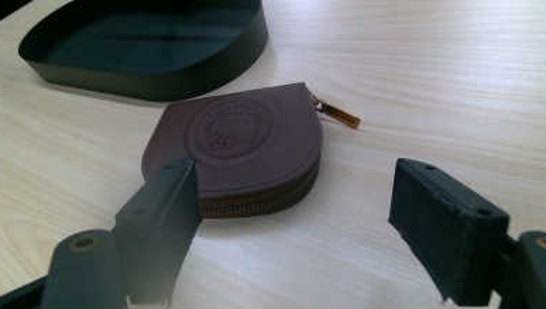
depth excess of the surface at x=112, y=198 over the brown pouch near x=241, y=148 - 3 cm.
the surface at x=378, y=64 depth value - 24 cm.
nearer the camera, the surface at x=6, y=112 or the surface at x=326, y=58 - The surface at x=326, y=58.
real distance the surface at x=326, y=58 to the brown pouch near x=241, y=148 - 13 cm.
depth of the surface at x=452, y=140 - 18 cm.
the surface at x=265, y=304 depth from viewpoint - 15 cm.
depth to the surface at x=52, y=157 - 25 cm.
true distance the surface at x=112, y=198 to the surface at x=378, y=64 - 22 cm.
